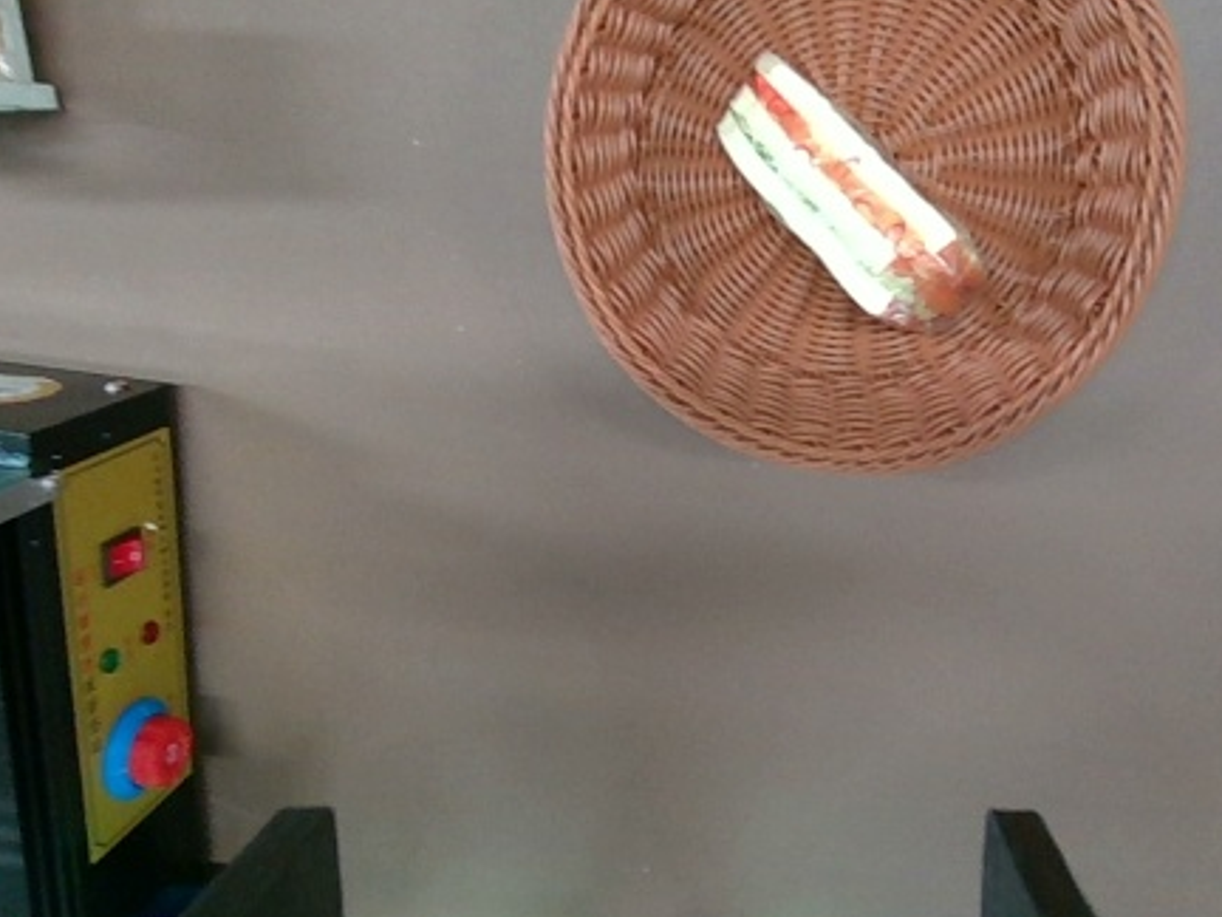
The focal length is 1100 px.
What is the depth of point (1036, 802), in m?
0.653
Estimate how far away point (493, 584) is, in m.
0.650
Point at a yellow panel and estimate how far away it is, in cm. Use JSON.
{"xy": [108, 689], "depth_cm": 60.4}
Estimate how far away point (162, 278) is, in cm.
61.6
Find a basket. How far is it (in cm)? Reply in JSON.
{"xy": [688, 264], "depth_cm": 57.0}
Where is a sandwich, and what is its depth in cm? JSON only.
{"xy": [847, 196], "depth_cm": 46.8}
